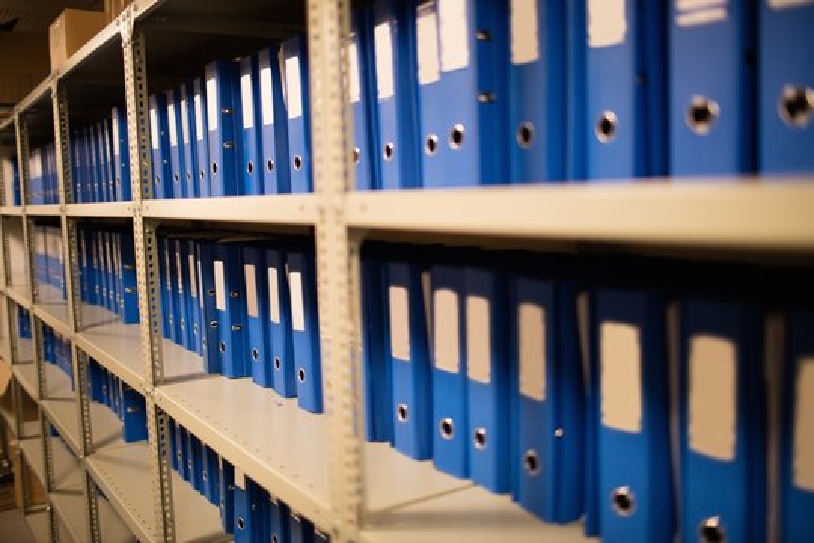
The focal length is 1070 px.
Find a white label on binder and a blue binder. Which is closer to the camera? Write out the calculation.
White label on binder: pixel (712, 397), depth ≈ 123.5 cm
Blue binder: pixel (546, 398), depth ≈ 140.9 cm
Compare the depths: 123.5 < 140.9
Answer: white label on binder
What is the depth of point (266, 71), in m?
1.879
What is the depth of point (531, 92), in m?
1.373
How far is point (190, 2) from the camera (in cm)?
196.1
